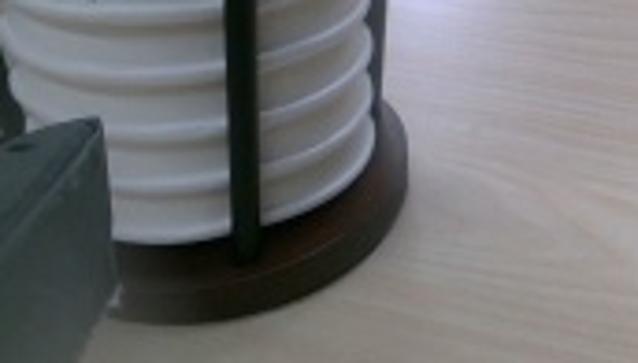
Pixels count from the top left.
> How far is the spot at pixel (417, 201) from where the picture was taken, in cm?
21.6
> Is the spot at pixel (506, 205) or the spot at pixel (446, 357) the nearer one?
spot at pixel (446, 357)
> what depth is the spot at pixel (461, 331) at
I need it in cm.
17.8
